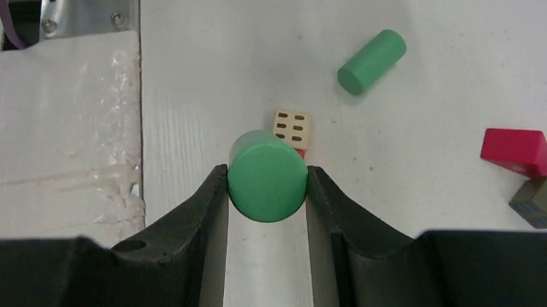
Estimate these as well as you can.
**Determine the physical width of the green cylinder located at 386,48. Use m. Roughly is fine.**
0.03

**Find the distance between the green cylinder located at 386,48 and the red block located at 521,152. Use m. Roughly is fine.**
0.14

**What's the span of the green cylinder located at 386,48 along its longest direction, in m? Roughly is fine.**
0.06

